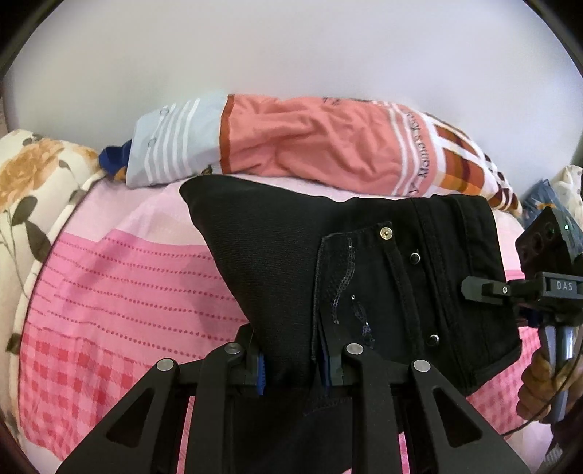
- Distance of pixel (332, 99) from the lens? In m, please.
- 0.331 m.
- Quick one: how much further out is pixel (224, 159) than pixel (129, 377)? In m, please.
- 0.150 m.
- Measure pixel (129, 377) to pixel (332, 99), straight line. In m, please.
- 0.472 m.
- how much further back is pixel (445, 364) compared to pixel (315, 359)
In m, please.
- 0.032 m.
- Depth to pixel (353, 226), please. In m, please.
- 0.158 m.
